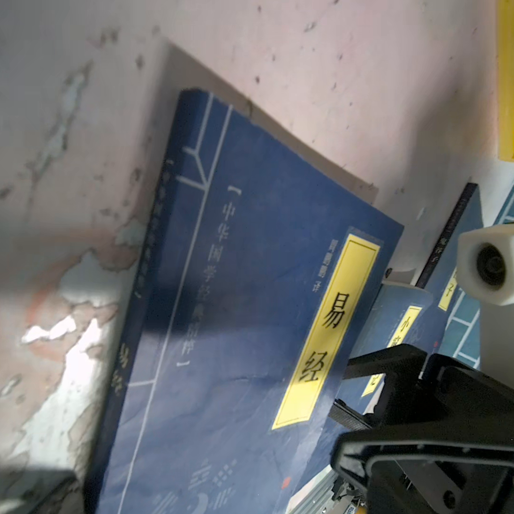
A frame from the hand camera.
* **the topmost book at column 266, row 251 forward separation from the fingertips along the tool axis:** 26 mm
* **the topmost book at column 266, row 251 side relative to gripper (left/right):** right
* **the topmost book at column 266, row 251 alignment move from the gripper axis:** 12 mm right / 57 mm up
